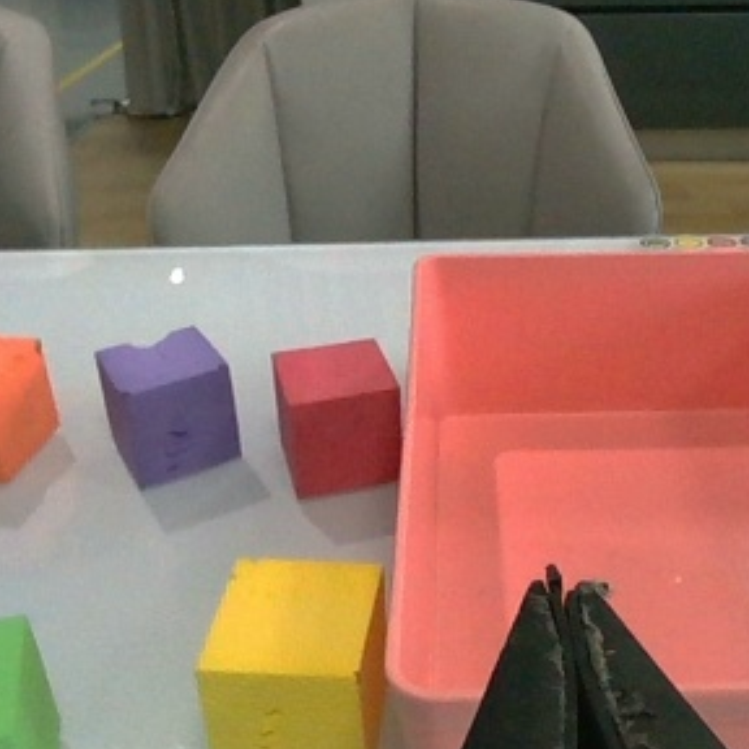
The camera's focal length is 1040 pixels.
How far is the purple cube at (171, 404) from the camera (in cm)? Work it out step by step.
Actual size ≈ 7.3 cm
Edges: (156, 344), (189, 472)
Size in the image = √((189 - 156)² + (472 - 344)²) = 132 px
Distance = focal length · actual size / size in the image = 1040 · 7.3 / 132 = 57.5 cm
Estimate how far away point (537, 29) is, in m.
1.008
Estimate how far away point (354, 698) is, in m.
0.367
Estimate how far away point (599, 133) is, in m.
0.955
